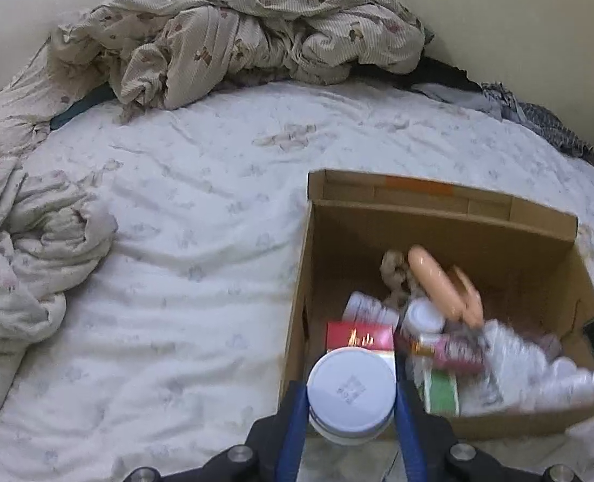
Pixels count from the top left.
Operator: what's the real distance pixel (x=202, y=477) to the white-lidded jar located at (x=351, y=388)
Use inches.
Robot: 2.5 inches.
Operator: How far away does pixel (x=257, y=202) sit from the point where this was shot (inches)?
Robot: 18.2 inches.
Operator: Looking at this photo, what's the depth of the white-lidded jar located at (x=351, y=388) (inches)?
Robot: 4.3 inches.
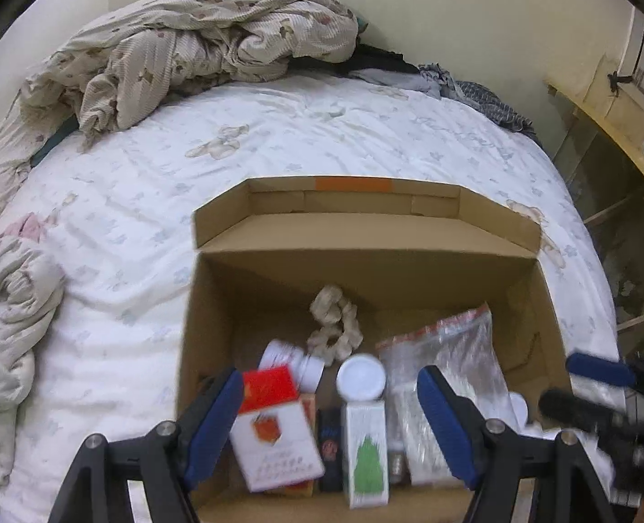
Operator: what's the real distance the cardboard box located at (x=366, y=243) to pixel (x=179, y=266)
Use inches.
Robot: 8.6 inches.
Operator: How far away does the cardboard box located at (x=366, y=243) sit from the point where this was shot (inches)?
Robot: 7.9 inches.
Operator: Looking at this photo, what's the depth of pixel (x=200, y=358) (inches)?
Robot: 6.7 inches.
